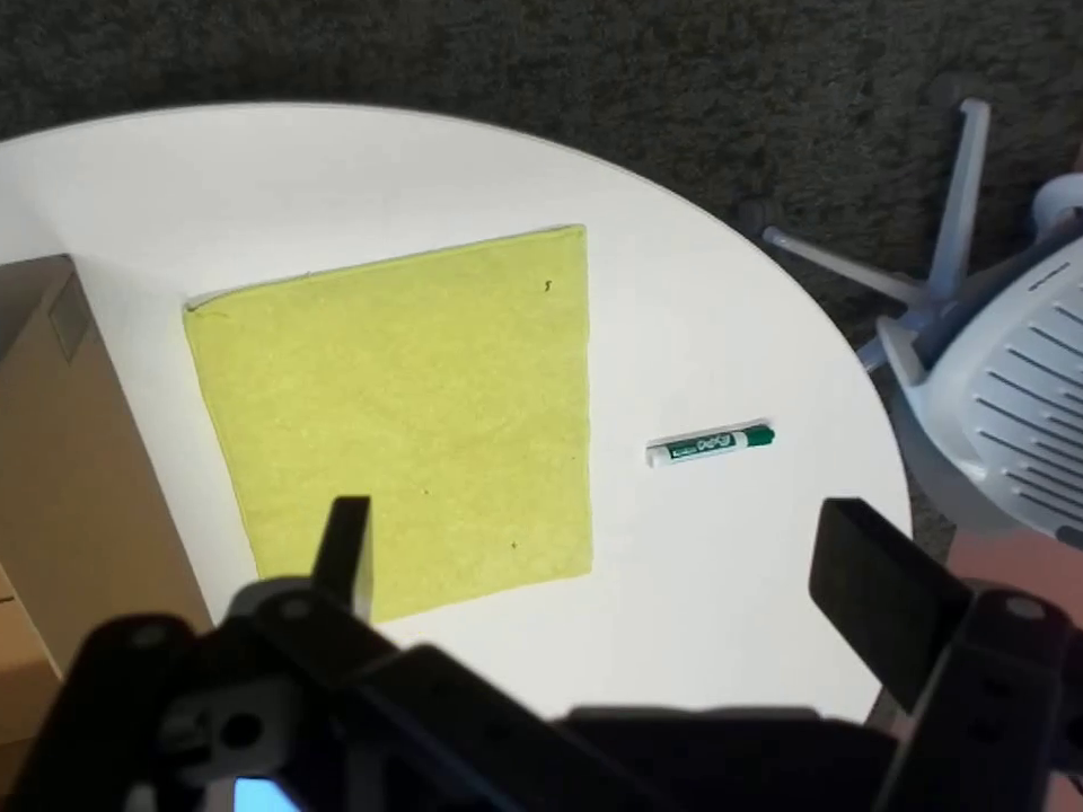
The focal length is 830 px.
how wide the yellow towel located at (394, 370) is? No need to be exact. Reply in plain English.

In reality, the yellow towel located at (394, 370) is 310 millimeters wide.

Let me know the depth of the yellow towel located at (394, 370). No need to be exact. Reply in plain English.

The estimated depth of the yellow towel located at (394, 370) from the camera is 672 millimeters.

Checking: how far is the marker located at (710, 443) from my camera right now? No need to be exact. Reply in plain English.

The depth of the marker located at (710, 443) is 760 millimeters.

